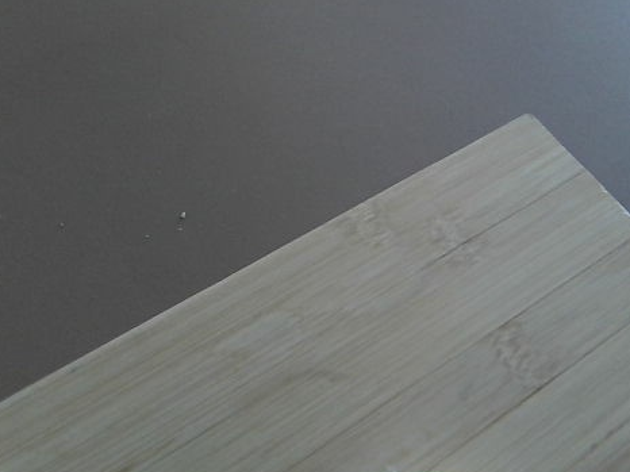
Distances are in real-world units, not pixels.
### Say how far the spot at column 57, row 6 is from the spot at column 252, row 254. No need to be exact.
0.16 m

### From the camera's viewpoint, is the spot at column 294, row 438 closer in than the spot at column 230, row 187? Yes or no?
Yes

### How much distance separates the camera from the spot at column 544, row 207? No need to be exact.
0.23 m

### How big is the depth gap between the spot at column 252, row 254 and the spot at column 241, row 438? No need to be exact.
0.05 m

